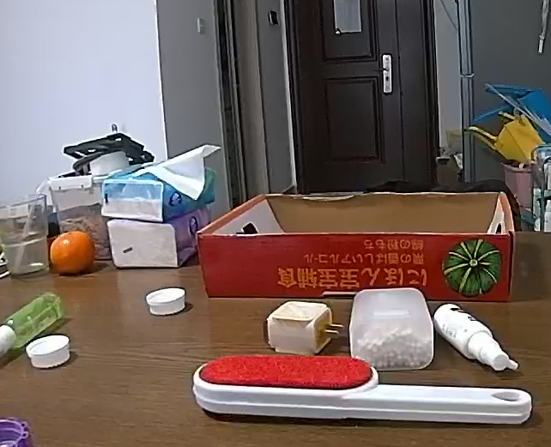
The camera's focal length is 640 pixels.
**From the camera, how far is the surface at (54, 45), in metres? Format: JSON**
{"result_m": 3.139}

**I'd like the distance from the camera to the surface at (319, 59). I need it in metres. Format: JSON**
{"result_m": 4.999}

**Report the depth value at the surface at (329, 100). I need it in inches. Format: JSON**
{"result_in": 198.7}

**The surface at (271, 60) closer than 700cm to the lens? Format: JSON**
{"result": true}

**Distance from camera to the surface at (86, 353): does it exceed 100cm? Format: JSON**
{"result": false}

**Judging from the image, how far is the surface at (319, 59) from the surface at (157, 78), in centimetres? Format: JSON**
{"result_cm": 223.3}

